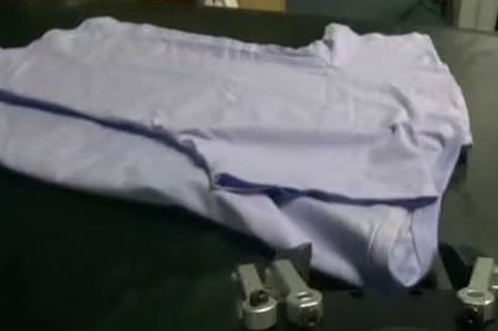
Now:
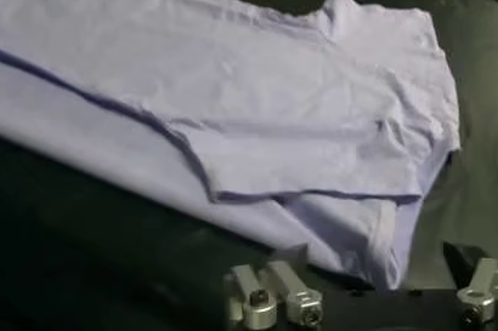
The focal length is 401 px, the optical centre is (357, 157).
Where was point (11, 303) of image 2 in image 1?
out of view
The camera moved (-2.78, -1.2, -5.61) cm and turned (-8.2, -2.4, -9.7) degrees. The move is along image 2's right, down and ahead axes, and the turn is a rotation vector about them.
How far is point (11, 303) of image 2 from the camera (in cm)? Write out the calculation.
Same point in image 1: out of view, so can't triangulate
Estimated depth ≈ 23.1 cm
